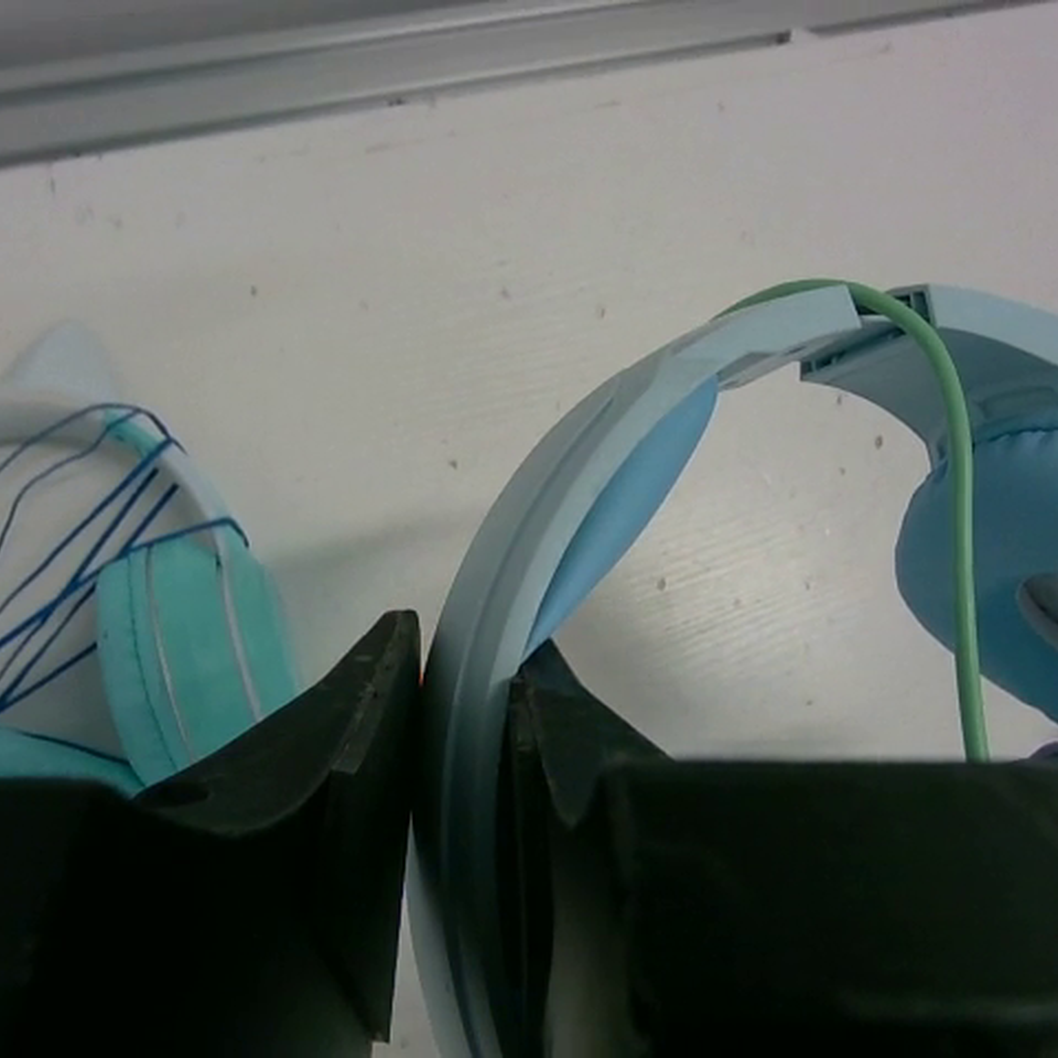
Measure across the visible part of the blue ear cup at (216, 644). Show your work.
Real span: about 5.5 cm
Edges: (105, 679), (284, 623)
Span in pixels = sqrt((284 - 105)^2 + (679 - 623)^2) = 188 px
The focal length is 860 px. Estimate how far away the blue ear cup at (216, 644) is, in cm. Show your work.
Distance from the camera = focal length * real span / span in pixels = 860 * 5.5 / 188 = 25.2 cm
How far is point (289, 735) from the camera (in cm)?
9.2
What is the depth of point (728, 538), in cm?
37.5
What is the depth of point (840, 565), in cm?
38.3
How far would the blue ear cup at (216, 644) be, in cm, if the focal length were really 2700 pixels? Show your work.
Distance from the camera = focal length * real span / span in pixels = 2700 * 5.5 / 188 = 79.0 cm
